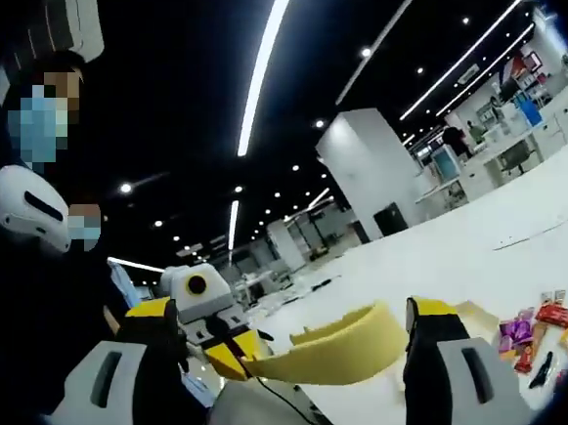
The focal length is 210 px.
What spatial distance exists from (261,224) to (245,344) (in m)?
5.266

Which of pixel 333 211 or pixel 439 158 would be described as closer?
pixel 439 158

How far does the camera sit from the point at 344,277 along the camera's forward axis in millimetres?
1157

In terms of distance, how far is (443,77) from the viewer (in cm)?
285.1

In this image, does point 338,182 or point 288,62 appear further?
point 338,182

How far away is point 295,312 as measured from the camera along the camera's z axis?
3.272 feet

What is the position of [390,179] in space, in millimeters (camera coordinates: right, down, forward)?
(1579, -494, 2753)

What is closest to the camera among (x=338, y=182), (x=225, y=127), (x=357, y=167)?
(x=225, y=127)

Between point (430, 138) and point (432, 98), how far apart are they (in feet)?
3.719

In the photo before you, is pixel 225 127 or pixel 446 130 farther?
pixel 446 130

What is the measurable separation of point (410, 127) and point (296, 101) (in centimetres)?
393.5

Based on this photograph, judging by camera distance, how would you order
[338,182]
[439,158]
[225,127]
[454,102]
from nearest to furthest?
[439,158] < [225,127] < [338,182] < [454,102]

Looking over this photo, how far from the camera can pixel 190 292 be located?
210 millimetres

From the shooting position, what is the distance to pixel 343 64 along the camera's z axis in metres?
2.260

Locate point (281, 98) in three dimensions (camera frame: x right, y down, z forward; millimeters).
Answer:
(-51, -1545, 2490)

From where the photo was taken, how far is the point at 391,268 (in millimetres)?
831

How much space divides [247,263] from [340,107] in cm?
440.0

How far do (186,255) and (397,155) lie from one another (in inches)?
214.73

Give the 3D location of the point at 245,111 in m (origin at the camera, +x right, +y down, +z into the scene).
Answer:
(-0.429, -1.109, 2.064)

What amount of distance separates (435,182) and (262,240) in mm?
4542

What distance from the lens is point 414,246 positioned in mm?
894

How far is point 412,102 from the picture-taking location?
3.699m

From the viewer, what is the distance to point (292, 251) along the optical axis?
5.520m
